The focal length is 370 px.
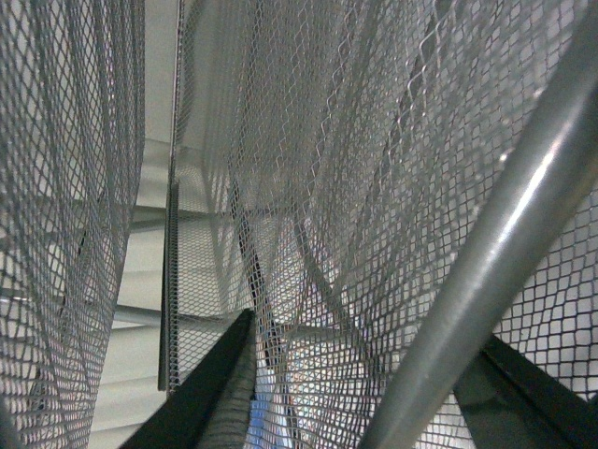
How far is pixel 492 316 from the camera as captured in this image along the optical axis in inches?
3.09

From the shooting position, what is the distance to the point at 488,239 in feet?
0.240

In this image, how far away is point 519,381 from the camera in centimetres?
7.3

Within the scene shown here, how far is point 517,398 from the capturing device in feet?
0.242

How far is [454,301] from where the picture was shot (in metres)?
0.082

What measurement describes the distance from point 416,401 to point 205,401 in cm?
4.8

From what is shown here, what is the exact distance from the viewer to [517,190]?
70 millimetres

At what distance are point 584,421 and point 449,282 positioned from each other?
32mm

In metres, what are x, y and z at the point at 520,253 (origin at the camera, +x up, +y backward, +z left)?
(-0.005, -0.070, -0.042)

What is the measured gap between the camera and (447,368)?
0.082 m

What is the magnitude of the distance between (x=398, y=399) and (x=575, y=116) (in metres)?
0.069

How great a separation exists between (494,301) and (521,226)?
0.017m

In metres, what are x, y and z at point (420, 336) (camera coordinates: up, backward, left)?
(-0.025, -0.088, -0.029)

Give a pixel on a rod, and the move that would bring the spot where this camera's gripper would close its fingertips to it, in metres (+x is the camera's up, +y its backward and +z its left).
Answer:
(476,253), offset (0.018, 0.025, -0.028)

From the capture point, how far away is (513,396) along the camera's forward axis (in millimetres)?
75
